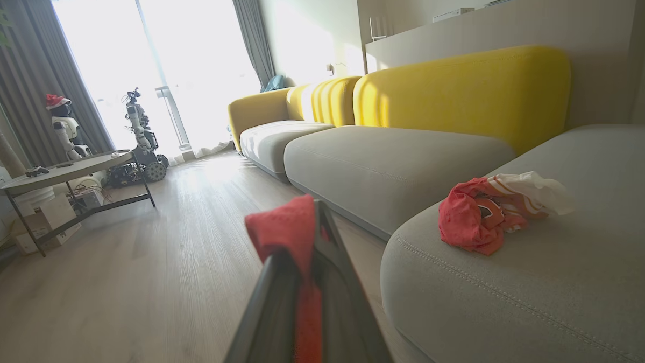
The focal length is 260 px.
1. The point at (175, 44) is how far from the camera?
330.7 centimeters
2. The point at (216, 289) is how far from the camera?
105.4 centimeters
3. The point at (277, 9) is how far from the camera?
326.4 centimeters
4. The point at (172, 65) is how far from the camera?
334.1 centimeters
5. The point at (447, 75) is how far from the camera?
125.5 centimeters
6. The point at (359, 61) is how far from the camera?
223.5 centimeters
